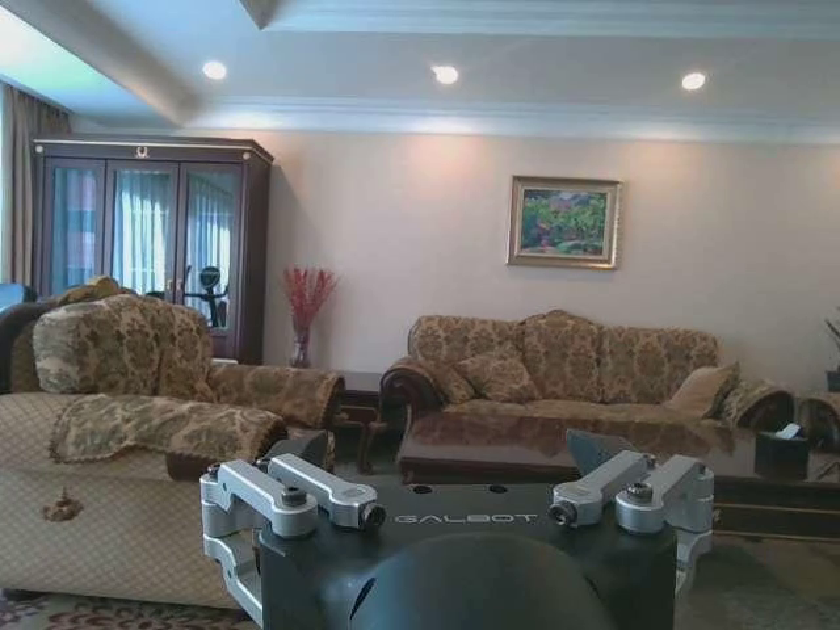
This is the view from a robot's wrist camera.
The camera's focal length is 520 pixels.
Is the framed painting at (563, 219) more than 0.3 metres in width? Yes
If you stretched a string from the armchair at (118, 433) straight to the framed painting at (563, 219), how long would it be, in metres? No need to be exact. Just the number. 3.18
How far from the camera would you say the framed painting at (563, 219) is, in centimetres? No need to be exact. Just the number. 378
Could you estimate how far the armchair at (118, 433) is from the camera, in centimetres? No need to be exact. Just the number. 145
